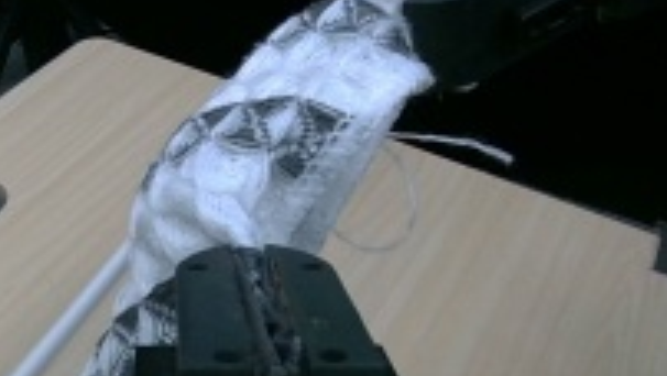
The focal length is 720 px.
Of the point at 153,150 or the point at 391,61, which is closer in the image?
the point at 391,61

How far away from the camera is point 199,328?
0.083m

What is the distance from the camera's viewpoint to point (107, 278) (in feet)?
0.795

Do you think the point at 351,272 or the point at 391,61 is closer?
the point at 391,61

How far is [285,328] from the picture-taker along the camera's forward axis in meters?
0.087

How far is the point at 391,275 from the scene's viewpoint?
523mm

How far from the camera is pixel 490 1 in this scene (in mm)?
149

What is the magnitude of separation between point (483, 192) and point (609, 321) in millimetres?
138

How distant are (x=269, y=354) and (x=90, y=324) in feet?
1.342

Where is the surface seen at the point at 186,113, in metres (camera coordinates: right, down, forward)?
(-0.132, -0.067, 0.637)

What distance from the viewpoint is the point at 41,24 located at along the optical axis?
4.834 ft

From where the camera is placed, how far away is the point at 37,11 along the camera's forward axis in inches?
57.22

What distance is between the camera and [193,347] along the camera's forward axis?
3.09 inches

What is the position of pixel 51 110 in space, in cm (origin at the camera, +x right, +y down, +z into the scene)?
(-25.4, -7.2, 62.0)

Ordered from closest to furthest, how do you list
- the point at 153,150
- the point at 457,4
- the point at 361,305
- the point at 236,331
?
the point at 236,331 < the point at 457,4 < the point at 361,305 < the point at 153,150

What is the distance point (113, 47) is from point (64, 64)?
0.055 meters

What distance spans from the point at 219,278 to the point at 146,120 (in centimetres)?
55.2

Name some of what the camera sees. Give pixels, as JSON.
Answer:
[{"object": "cloth", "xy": [242, 169]}]
